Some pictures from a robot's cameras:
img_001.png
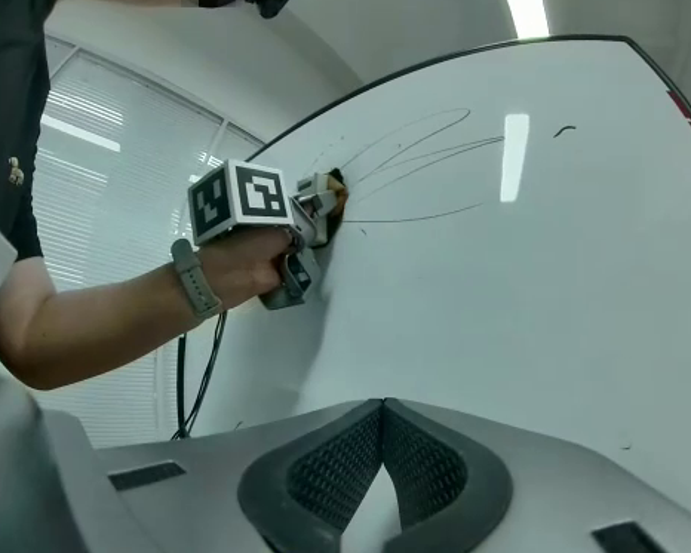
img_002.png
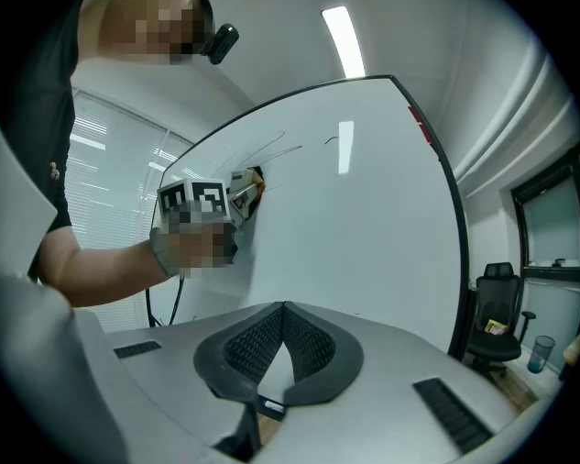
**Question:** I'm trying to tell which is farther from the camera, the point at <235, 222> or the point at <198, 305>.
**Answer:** I'd go with the point at <198, 305>.

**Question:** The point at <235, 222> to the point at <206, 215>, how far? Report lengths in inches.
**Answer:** Roughly 2.6 inches in a straight line.

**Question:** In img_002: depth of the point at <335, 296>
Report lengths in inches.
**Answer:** Depth: 8.8 inches.

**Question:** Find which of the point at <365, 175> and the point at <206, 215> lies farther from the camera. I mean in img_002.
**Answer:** That would be the point at <365, 175>.

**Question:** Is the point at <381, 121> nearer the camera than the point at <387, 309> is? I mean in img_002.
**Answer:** Nope

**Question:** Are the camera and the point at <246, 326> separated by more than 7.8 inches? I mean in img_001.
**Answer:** Yep

